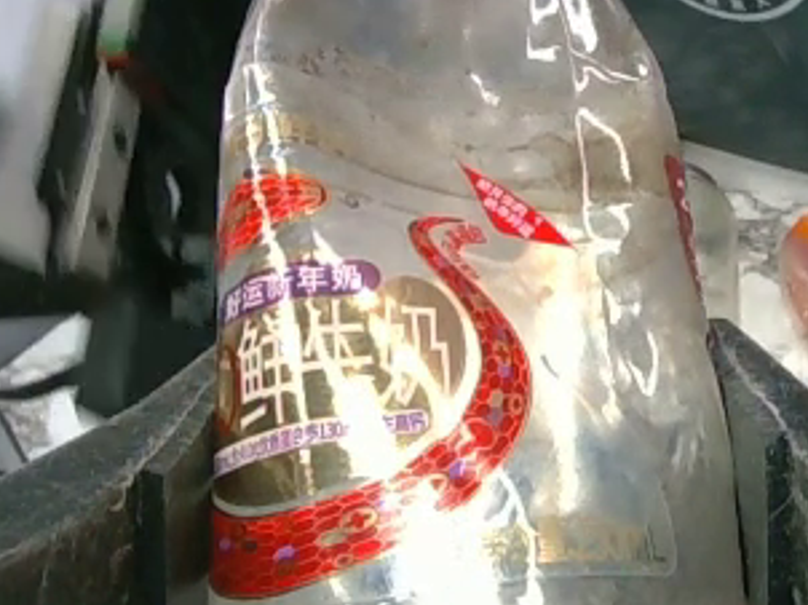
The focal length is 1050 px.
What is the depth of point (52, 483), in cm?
9.1
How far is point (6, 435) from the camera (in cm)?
72.3
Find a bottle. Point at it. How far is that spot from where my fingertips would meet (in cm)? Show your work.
Where the fingertips would meet: at (501, 346), depth ≈ 14.9 cm
Bottle: at (477, 534), depth ≈ 10.2 cm
Forward = object depth - fingertip depth = 10.2 - 14.9 = -4.7 cm
Right of the fingertips ≈ -0.1 cm
Down from the fingertips ≈ 1.2 cm
Straight-line distance = sqrt(forward^2 + right^2 + down^2) = sqrt((-4.7)^2 + (-0.1)^2 + 1.2^2) = 4.9 cm
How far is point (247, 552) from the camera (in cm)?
10.4
